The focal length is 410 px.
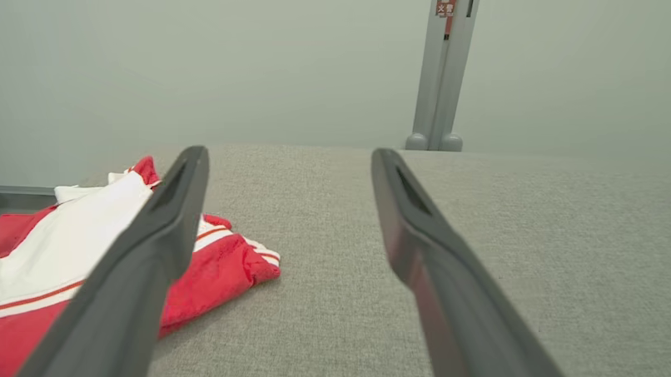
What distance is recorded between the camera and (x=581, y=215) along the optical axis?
378 mm

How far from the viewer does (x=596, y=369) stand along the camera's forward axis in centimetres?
25.4

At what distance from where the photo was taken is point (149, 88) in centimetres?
73.6

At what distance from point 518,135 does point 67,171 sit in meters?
0.940

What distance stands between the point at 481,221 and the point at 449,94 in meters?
0.478

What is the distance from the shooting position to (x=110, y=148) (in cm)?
79.8

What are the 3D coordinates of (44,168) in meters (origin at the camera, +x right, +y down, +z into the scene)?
(-0.641, -0.039, 0.814)

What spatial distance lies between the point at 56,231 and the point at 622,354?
357 millimetres

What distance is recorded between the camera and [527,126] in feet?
2.685

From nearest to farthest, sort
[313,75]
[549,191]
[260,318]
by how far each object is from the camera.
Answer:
[260,318], [549,191], [313,75]

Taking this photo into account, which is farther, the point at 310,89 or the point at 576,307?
the point at 310,89

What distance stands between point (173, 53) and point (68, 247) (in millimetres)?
555

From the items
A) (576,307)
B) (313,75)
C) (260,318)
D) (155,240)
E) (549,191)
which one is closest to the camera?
(155,240)

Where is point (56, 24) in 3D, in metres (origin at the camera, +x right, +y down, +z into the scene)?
(-0.517, -0.303, 0.657)

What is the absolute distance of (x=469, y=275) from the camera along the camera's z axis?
0.075 metres

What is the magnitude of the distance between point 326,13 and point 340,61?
0.291 feet

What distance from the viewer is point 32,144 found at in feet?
2.567

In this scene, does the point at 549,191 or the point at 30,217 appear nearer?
the point at 30,217

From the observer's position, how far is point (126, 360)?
6.2cm

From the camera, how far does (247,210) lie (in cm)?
35.5

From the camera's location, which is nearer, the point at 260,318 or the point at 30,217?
the point at 260,318

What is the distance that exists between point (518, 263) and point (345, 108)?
1.704 ft

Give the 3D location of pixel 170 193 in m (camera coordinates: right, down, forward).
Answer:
(-0.036, 0.001, 0.085)
